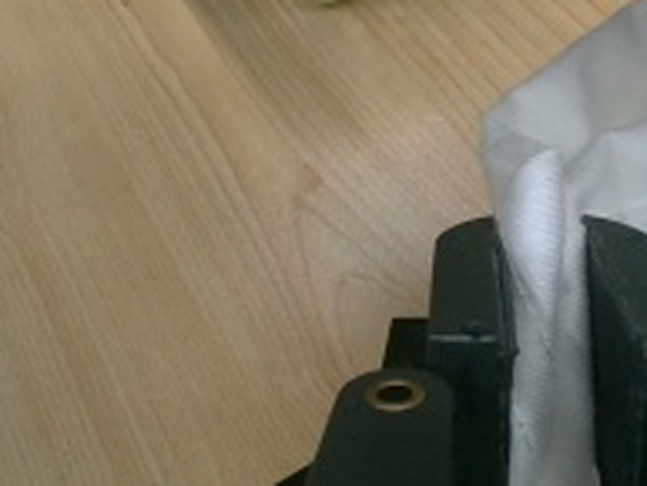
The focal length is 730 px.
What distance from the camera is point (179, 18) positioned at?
27.9 centimetres

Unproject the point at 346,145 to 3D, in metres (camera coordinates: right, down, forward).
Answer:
(0.008, -0.031, 0.238)

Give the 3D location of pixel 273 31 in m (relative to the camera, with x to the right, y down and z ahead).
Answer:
(-0.017, -0.076, 0.270)

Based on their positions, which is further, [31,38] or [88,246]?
[31,38]

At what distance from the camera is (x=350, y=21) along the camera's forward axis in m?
0.27

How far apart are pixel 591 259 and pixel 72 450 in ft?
0.51

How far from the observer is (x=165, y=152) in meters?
0.25

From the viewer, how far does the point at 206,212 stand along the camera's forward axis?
9.15 inches

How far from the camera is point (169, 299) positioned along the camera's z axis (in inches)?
8.61

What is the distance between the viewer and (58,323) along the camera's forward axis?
0.22 metres

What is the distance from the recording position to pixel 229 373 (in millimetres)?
204

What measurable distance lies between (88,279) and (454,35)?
0.14 m

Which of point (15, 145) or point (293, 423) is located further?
point (15, 145)

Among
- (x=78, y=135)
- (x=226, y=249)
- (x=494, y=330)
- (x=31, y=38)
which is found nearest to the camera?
(x=494, y=330)

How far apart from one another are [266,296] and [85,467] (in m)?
0.06

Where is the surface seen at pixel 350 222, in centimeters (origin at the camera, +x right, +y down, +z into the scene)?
(0.9, -0.6, 22.2)

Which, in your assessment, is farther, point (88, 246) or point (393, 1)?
point (393, 1)

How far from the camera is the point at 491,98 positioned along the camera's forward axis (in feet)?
0.78

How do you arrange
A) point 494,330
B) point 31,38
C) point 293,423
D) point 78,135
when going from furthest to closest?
1. point 31,38
2. point 78,135
3. point 293,423
4. point 494,330

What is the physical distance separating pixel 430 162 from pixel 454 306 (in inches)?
6.05

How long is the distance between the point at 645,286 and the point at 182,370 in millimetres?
151

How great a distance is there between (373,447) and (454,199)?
0.17 meters

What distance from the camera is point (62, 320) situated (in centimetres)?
22.1
